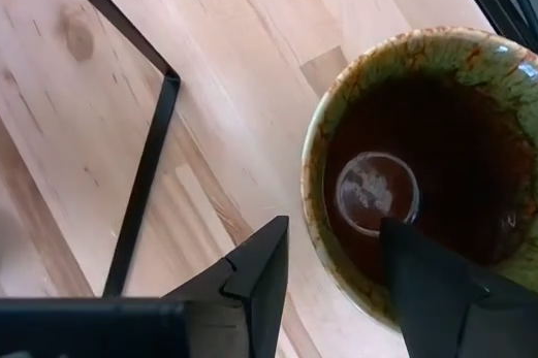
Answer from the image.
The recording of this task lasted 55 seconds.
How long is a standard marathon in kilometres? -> About 42.2 kilometres
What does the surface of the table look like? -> It is pale wood with visible grain, made of joined strips in lighter and darker tones.
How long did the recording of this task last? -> The recording lasted 55 seconds.
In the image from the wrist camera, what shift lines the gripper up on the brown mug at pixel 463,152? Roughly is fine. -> Right by 6 centimetres; up by 1 centimetre
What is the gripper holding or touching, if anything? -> It seems to have a jaw on each side of the cup's rim, but contact isn't clear
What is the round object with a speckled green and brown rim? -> A glazed cup or bowl
